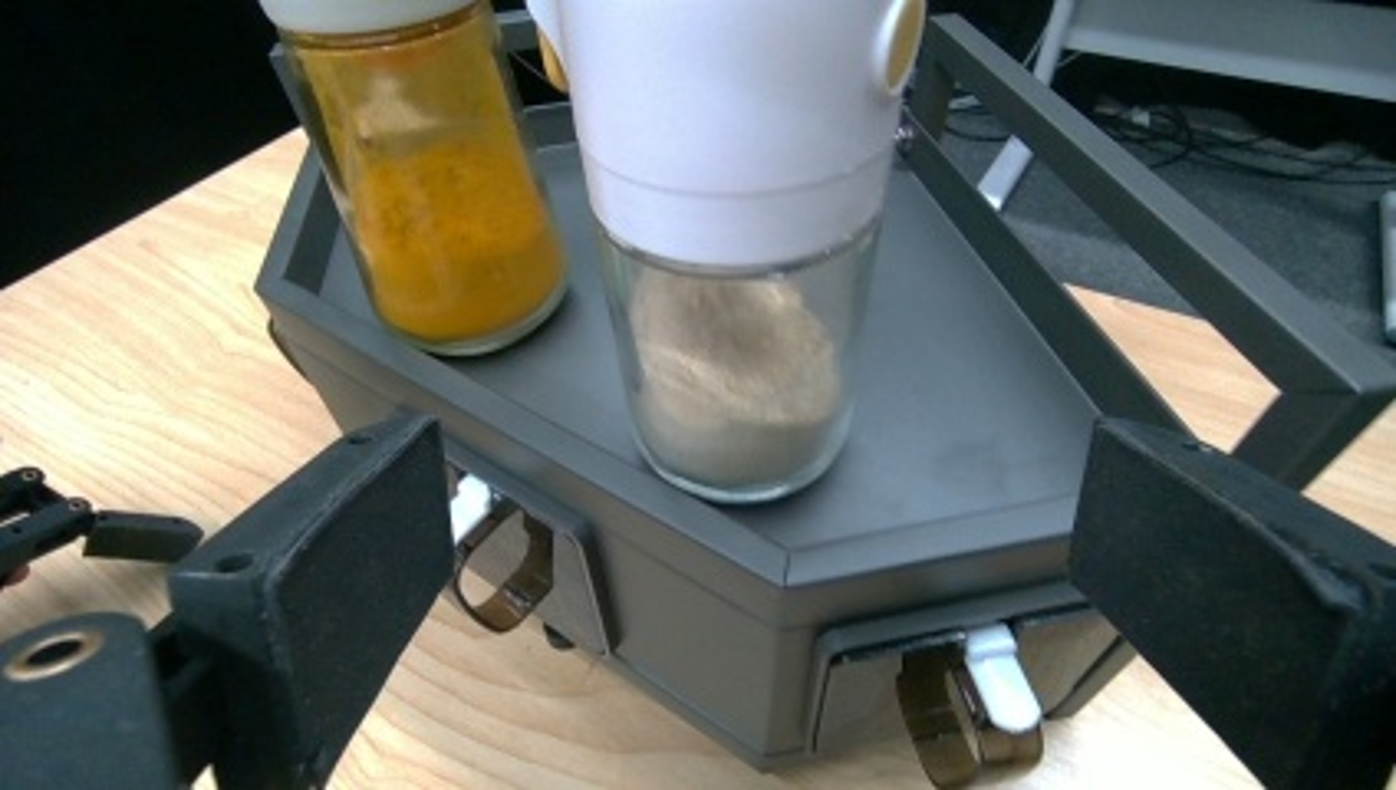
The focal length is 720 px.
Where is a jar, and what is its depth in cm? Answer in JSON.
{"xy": [403, 87], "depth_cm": 16.9}
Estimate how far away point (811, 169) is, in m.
0.112
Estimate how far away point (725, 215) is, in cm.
11.6
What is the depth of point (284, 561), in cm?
6.0
